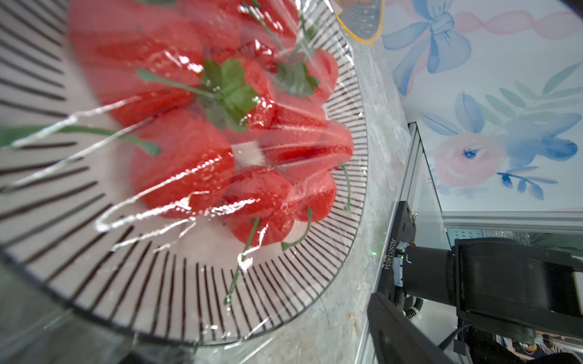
Q1. Camera frame question: should the TCP go up or down to point at the strawberries located at column 189, row 165?
A1. In the picture, up.

Q2. How far does the hand have to reach forward to get level with the strawberries located at column 189, row 165 (millimetres)?
A2. 11 mm.

Q3. You're trying to reach the strawberries located at column 189, row 165. Move left or right?
A3. Left.

